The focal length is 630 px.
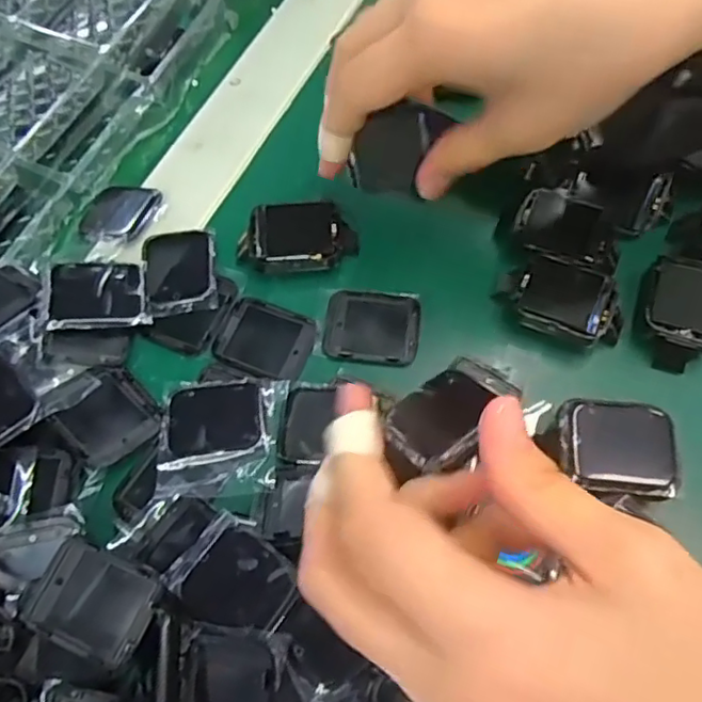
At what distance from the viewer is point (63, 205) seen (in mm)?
307

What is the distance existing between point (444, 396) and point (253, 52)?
9.04 inches

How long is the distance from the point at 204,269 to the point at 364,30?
0.390ft

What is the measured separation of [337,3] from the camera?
1.197ft

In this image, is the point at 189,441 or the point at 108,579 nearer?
the point at 108,579

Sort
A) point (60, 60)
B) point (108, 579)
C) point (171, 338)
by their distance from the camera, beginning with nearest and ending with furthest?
point (108, 579)
point (171, 338)
point (60, 60)

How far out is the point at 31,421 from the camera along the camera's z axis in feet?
0.779

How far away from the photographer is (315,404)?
25.4cm

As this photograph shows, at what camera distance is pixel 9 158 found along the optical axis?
301mm

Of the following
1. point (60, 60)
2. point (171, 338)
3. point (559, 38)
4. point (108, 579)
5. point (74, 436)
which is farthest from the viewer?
point (60, 60)

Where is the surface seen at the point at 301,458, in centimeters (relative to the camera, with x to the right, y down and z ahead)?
(-1.9, 4.2, 24.6)

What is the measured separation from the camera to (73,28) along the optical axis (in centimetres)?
33.8

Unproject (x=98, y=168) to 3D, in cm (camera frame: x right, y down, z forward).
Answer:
(-12.6, -9.2, 31.7)

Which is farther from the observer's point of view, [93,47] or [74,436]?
[93,47]

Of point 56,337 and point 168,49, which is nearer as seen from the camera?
point 56,337

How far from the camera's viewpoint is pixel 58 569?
0.713ft

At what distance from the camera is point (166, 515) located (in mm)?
235

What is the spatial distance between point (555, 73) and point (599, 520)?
0.452ft

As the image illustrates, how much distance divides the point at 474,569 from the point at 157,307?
18.7 cm

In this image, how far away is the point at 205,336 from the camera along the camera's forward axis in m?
0.272

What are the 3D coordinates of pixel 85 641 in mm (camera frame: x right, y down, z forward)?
(-89, 97, 212)

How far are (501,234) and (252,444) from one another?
0.524ft

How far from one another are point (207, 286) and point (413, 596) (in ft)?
0.583
